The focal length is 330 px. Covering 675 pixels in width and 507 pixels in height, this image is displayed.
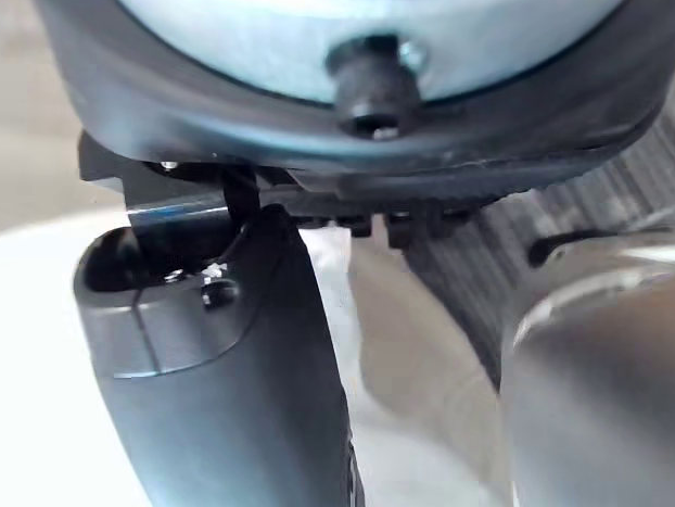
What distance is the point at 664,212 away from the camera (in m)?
0.508

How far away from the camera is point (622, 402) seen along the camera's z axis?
0.126m

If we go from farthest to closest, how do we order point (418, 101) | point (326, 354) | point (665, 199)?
point (665, 199) → point (326, 354) → point (418, 101)

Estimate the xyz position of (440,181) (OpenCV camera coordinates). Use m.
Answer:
(0.021, -0.015, 0.066)

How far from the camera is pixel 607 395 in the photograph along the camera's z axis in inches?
5.20

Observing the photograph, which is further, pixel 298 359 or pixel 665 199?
pixel 665 199

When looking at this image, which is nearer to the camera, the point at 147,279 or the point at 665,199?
the point at 147,279

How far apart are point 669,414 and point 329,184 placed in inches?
5.83

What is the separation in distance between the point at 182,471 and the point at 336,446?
0.113ft

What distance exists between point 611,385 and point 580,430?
0.023 m

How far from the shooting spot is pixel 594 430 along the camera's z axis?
0.426 feet

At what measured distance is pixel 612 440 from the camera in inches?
4.82

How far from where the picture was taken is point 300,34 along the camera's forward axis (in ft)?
0.134

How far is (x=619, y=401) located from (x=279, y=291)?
15.2cm

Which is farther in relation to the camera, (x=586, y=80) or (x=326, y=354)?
(x=326, y=354)

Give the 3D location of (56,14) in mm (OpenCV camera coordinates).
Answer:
(-37, -31, 43)

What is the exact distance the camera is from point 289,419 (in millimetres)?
61

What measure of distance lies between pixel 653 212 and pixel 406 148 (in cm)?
68.9

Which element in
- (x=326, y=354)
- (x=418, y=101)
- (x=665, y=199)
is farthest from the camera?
(x=665, y=199)

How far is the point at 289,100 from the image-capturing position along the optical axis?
0.048 meters

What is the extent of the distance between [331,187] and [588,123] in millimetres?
46

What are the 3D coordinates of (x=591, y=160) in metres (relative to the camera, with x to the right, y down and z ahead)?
(0.048, -0.018, 0.060)

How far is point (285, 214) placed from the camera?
7.2cm
